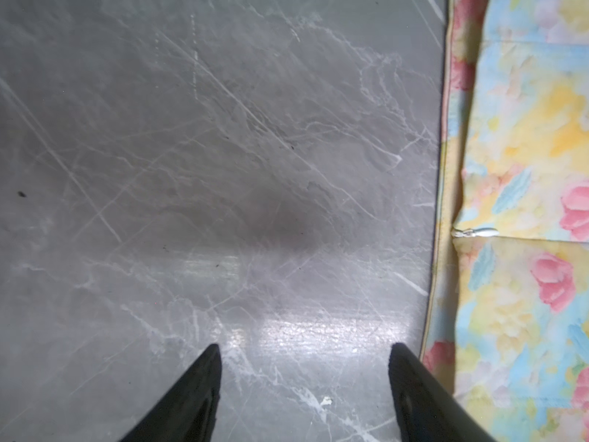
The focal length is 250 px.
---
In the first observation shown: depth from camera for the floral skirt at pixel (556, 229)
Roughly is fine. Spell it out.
Fourteen centimetres
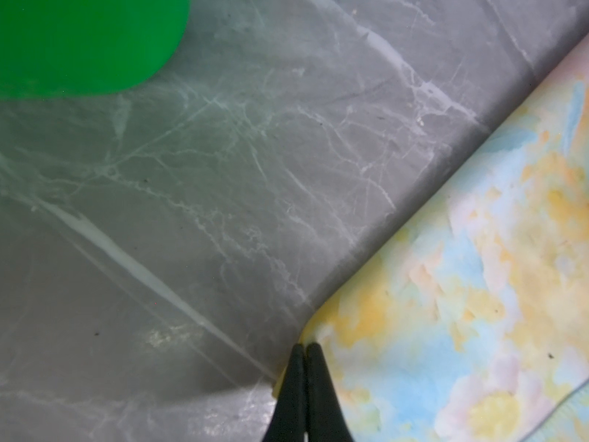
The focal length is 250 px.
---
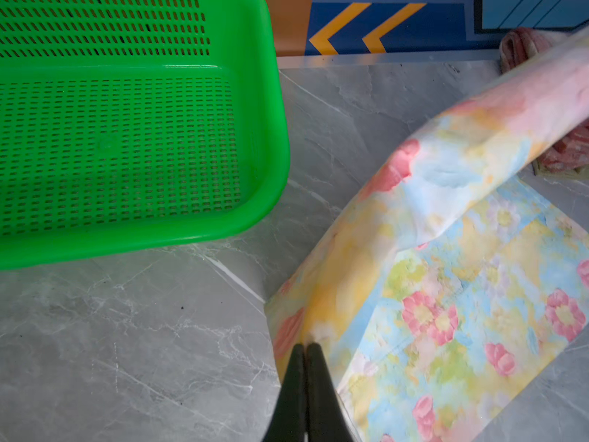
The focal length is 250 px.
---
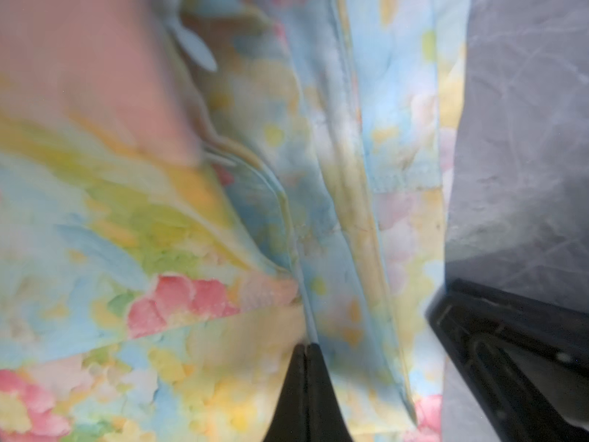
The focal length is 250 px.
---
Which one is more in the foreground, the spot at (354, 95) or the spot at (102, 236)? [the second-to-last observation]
The spot at (102, 236)
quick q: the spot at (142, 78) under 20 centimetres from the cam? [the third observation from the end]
Yes
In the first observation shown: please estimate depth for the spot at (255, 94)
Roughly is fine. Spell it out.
Fourteen centimetres
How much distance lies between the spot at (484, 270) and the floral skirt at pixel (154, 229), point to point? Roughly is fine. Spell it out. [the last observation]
Thirteen centimetres
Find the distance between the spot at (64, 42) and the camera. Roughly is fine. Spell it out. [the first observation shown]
Fourteen centimetres
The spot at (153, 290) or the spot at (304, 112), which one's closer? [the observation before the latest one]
The spot at (153, 290)
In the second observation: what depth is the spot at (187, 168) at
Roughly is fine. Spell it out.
Ten centimetres
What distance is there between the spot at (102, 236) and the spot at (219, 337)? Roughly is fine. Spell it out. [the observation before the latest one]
Fourteen centimetres
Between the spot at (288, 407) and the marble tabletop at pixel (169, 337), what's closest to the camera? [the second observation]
The spot at (288, 407)
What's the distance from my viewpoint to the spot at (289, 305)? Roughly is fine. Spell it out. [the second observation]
Ten centimetres
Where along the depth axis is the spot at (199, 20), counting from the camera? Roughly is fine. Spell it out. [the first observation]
Thirteen centimetres
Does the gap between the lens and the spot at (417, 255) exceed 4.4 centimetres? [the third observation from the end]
Yes
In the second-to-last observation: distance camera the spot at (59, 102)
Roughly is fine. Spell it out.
Thirty centimetres
